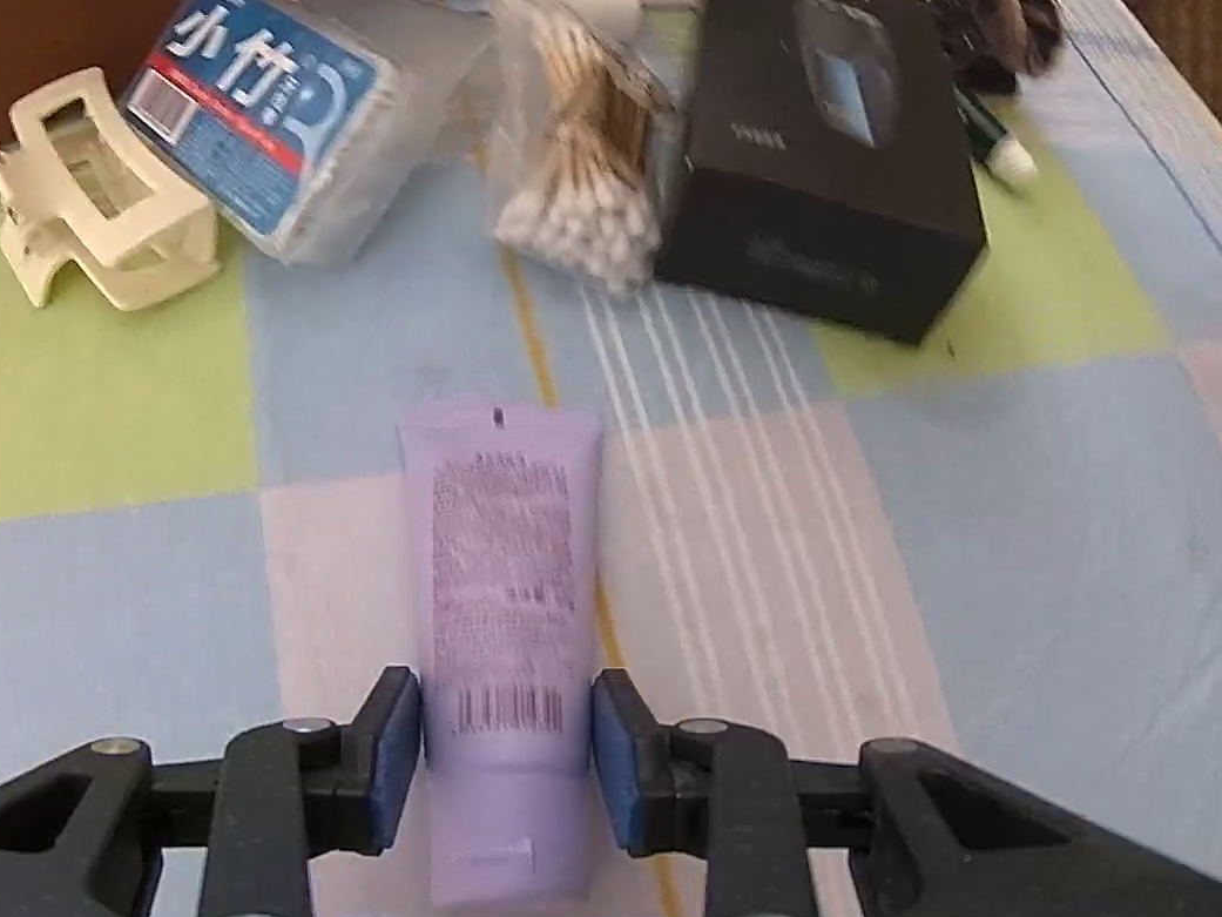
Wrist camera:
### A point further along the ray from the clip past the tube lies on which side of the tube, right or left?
right

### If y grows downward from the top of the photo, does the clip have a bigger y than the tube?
no

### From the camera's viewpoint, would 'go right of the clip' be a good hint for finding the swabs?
yes

